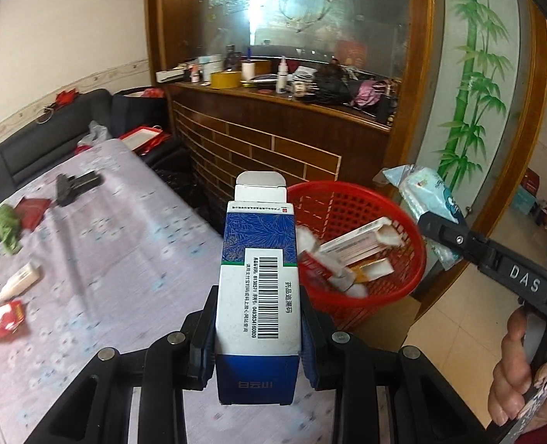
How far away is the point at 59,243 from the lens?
0.262 m

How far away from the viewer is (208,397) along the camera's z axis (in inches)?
6.28

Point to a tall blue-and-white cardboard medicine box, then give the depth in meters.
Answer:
(260, 283), 0.097 meters

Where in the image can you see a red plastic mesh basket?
(411,252)

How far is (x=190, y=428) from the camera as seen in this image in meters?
0.134

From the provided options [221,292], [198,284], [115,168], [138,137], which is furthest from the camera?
[138,137]

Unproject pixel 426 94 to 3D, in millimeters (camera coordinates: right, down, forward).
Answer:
(313, -261, 359)

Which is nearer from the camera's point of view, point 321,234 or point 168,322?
point 168,322

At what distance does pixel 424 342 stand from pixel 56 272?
1334 millimetres

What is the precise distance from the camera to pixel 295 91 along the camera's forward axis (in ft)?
1.631

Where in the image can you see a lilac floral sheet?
(105, 283)

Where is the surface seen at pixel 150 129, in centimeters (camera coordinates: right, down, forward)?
(-63.9, -49.8, 107.0)

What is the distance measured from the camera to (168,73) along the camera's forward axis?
896mm

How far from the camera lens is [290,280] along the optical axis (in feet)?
0.325

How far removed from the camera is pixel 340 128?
51.1 cm

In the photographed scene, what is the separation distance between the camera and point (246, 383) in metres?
0.081

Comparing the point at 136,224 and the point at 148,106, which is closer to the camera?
the point at 136,224

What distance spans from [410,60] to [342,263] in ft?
1.328

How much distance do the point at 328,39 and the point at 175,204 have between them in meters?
0.624

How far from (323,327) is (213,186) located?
101.4 cm

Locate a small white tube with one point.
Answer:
(20,283)

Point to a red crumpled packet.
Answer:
(7,320)
